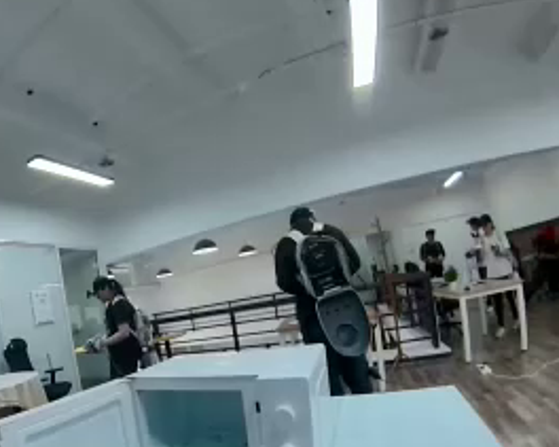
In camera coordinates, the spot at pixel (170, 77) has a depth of 3.42 m.
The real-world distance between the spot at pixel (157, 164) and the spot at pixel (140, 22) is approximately 2.36 m.
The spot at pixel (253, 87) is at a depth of 4.09 m.
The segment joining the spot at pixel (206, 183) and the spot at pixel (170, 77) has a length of 1.56 m.
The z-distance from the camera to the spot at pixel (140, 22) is 2.60 m.
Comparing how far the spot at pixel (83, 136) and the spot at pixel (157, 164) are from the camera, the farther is the spot at pixel (157, 164).
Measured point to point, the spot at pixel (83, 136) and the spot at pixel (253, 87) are 2.22 m apart.
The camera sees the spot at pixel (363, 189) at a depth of 4.26 m.
